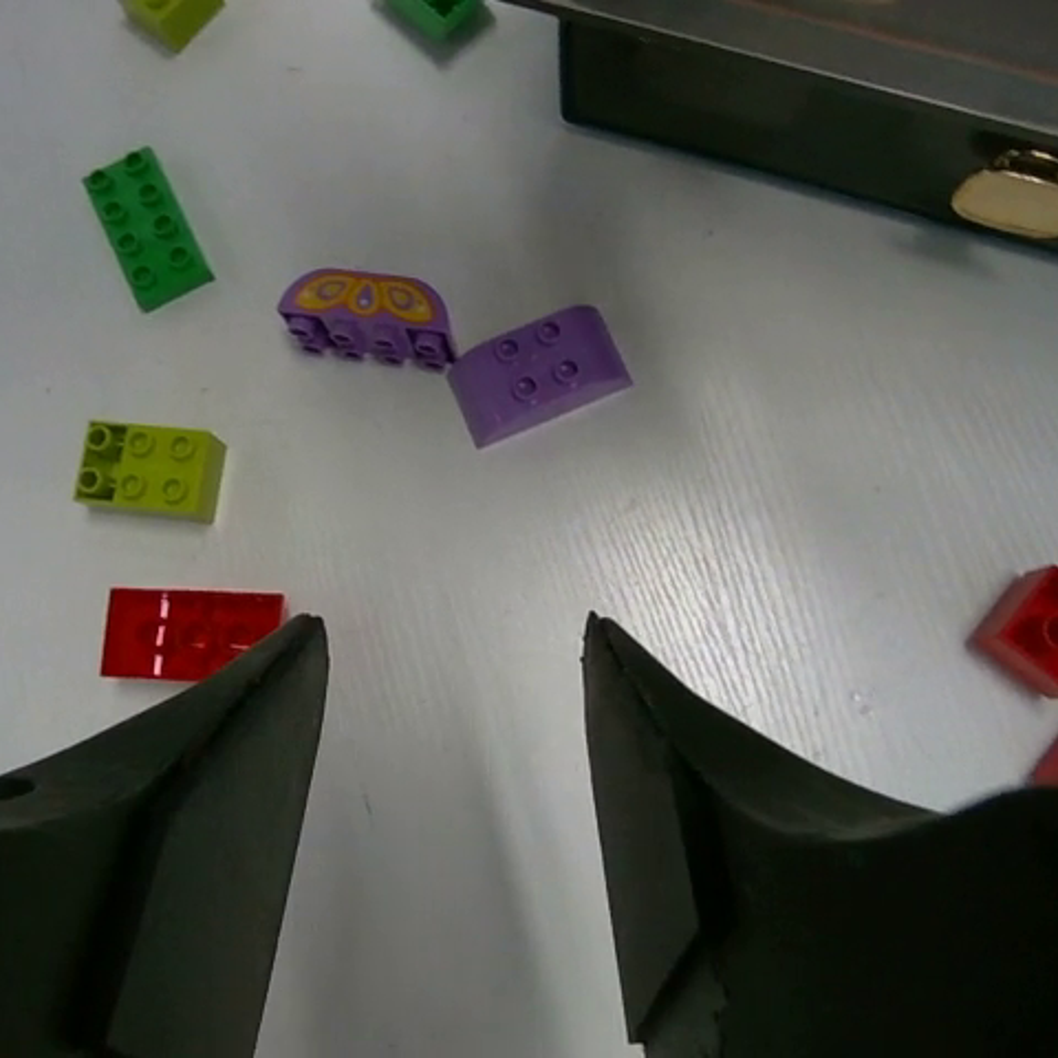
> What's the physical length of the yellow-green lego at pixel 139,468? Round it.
Approximately 5 cm
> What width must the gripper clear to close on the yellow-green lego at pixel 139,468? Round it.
Approximately 3 cm
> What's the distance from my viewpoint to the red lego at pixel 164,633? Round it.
Approximately 30 cm
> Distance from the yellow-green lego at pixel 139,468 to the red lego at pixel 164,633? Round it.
Approximately 6 cm
